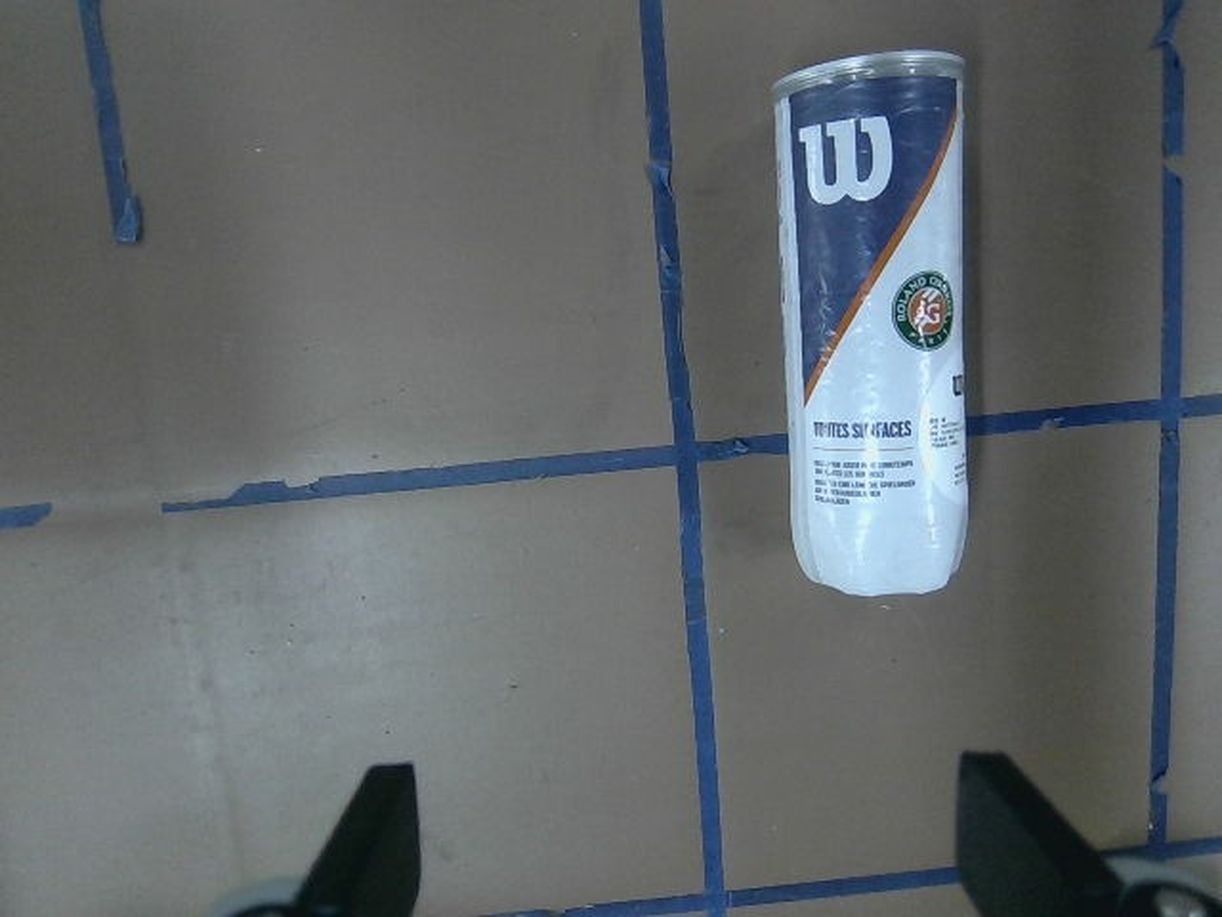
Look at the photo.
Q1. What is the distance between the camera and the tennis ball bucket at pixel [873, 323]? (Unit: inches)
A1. I'd estimate 13.7 in.

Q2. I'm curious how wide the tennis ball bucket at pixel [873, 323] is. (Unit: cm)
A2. The tennis ball bucket at pixel [873, 323]: about 7.1 cm.

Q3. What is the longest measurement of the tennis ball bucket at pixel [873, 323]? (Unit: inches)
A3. My estimate is 8.4 in.

